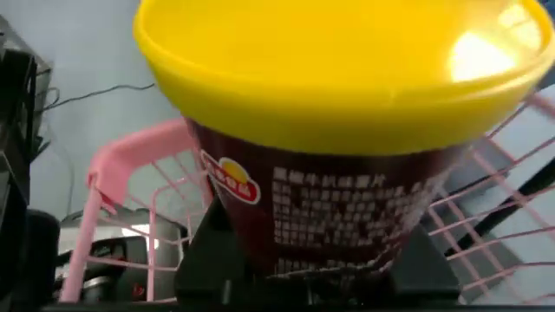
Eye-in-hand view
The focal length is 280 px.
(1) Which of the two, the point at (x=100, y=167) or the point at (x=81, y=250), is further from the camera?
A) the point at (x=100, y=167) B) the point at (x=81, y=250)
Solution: A)
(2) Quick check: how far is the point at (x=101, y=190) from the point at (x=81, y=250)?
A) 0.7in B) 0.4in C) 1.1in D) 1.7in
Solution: D)
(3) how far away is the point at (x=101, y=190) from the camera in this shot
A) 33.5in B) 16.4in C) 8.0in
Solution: C)
